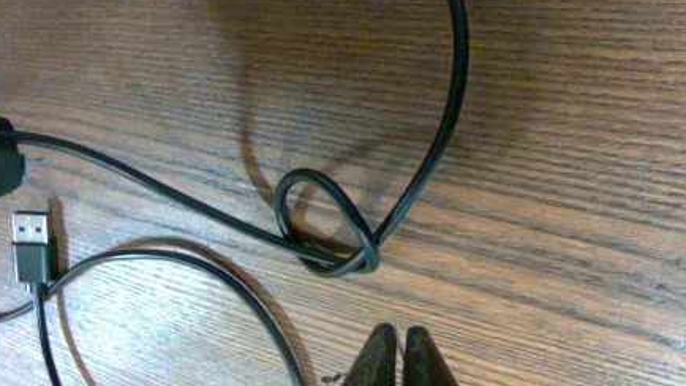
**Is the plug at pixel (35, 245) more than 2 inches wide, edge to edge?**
no

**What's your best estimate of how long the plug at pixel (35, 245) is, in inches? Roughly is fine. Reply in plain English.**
Maybe 1 inch.

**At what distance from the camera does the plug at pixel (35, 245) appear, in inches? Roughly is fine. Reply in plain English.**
Estimated at 8 inches.

